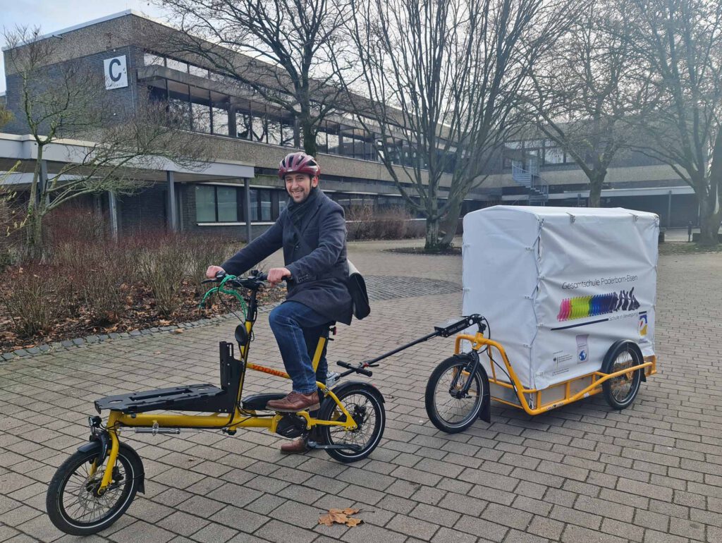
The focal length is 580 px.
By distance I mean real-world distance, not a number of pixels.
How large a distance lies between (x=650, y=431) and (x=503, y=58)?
16529mm

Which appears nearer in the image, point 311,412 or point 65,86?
point 311,412

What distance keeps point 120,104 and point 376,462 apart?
87.7 ft

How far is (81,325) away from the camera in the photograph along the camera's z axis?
759cm

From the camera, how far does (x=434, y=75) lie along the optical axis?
19.8 m

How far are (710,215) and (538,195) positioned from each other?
30399mm

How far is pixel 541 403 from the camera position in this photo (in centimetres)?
439

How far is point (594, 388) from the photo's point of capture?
15.3ft

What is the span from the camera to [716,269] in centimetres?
1656

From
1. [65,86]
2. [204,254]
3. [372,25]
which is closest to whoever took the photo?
[204,254]

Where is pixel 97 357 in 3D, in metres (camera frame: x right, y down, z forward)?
(-2.94, 0.96, 6.44)

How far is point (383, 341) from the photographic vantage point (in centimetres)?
743

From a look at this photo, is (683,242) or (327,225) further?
(683,242)

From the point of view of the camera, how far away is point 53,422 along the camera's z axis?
177 inches

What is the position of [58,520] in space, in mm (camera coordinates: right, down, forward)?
(-1474, 1213, 2809)

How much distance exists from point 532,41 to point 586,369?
16358mm

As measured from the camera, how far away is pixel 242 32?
19469 millimetres

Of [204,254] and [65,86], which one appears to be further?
[65,86]

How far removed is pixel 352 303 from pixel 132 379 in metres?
3.02

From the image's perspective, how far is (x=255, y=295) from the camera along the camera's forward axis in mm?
3412

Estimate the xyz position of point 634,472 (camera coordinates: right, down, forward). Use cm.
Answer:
(173, 128, 366)

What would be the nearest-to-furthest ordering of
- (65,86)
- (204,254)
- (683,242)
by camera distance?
(204,254) < (65,86) < (683,242)

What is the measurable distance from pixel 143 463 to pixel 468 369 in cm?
239
